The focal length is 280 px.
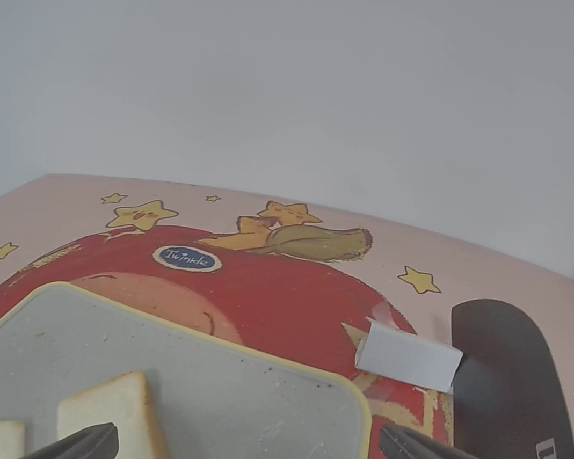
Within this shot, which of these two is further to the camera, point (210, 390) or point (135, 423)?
point (210, 390)

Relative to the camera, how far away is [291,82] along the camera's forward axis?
12.78 inches

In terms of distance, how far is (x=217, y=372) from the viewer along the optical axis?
13.6 cm

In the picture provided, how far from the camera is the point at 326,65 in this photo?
30.9cm

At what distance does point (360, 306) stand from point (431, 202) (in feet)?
0.700

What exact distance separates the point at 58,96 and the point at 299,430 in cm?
57.8

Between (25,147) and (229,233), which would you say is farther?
(25,147)

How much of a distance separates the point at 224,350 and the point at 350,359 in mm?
79

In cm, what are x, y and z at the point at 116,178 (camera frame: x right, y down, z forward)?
(-27.6, -9.5, 41.5)

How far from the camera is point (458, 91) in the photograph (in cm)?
28.9

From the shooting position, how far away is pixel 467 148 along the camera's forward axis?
31.1cm

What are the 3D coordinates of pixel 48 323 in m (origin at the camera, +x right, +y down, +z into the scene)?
(-0.166, 0.058, 0.144)

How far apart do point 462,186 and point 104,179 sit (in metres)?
0.522

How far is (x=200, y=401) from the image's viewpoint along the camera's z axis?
0.119 meters

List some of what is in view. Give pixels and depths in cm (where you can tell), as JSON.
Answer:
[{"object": "knife", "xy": [502, 385]}, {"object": "white paper slip", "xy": [411, 356], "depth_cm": 14.5}]

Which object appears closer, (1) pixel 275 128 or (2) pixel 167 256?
(2) pixel 167 256

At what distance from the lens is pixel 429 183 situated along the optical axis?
0.338m

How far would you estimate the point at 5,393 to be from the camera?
0.298 feet
